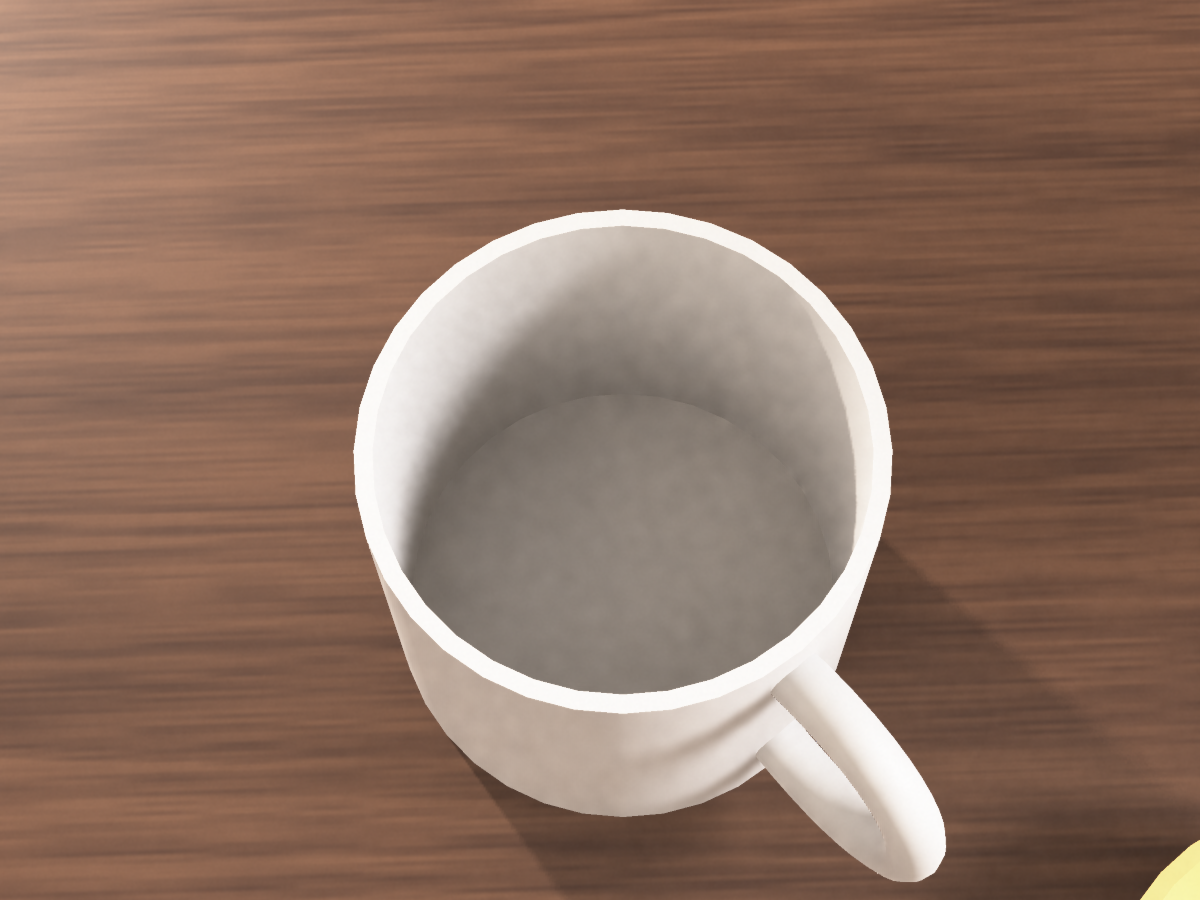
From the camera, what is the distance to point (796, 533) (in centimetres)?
43.2

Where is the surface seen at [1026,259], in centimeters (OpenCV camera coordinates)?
(8.7, -3.9, 45.6)

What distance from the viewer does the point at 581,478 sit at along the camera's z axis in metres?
0.436

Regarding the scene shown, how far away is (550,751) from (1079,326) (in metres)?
0.150

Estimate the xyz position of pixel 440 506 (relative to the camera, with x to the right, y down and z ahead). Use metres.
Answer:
(-0.031, 0.011, 0.434)

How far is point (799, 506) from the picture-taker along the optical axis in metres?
0.434

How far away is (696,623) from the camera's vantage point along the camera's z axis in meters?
0.425

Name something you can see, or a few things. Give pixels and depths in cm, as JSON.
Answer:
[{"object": "mug", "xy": [640, 526], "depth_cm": 43.2}]

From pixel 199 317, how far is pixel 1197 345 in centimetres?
20.1

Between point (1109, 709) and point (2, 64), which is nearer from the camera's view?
point (1109, 709)

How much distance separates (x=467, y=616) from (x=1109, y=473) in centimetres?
12.9

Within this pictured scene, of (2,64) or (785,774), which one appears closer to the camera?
(785,774)

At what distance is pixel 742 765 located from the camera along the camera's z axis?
40.2 centimetres

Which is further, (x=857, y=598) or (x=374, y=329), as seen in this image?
(x=374, y=329)

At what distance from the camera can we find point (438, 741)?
0.422 metres

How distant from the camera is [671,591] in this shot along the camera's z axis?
42.8 centimetres

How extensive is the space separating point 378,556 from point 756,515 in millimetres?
103

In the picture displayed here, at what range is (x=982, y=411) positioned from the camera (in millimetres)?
445
